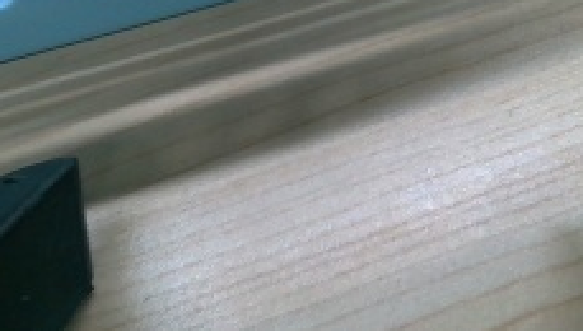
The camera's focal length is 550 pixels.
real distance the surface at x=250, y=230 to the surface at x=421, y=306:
3 centimeters
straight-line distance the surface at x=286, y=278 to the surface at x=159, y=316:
2 centimeters
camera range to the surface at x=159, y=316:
10 centimeters
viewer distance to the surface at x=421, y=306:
10 centimeters
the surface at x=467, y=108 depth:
11 centimeters
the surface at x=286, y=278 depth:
10 centimeters
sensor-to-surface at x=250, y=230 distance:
10 centimeters
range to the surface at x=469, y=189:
10 centimeters
